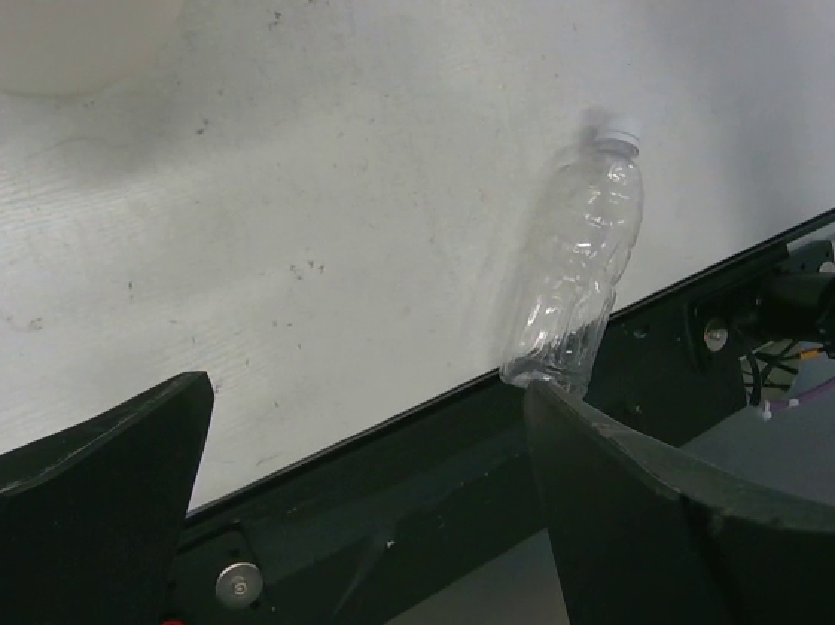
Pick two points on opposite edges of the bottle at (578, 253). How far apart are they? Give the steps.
Real size ≈ 6.9 cm
Opposite edges: (533, 239), (625, 269)
Apparent size = √((625 - 533)² + (269 - 239)²) = 97 px
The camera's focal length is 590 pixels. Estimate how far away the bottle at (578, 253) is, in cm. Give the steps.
Distance = focal length × real size / apparent size = 590 × 6.9 / 97 = 42.0 cm
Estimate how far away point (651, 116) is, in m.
0.473
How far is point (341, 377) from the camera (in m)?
0.390
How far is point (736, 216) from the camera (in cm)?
52.7
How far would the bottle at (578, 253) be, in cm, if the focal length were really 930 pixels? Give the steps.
Distance = focal length × real size / apparent size = 930 × 6.9 / 97 = 66.2 cm
